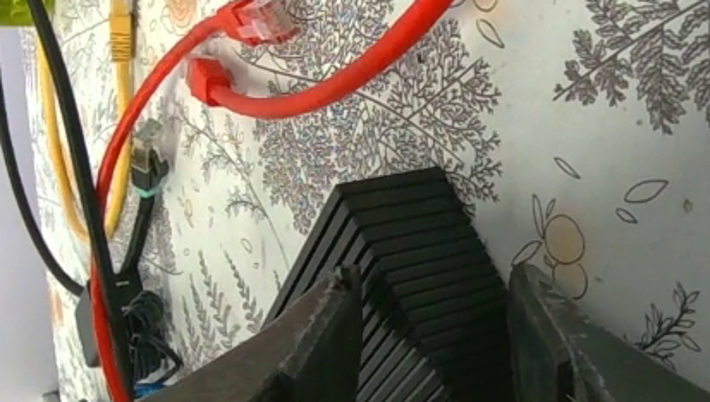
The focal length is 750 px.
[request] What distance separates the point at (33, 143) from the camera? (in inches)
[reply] 24.7 inches.
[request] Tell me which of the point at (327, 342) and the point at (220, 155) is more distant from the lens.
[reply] The point at (220, 155).
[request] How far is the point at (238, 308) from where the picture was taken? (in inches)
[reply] 11.3 inches.
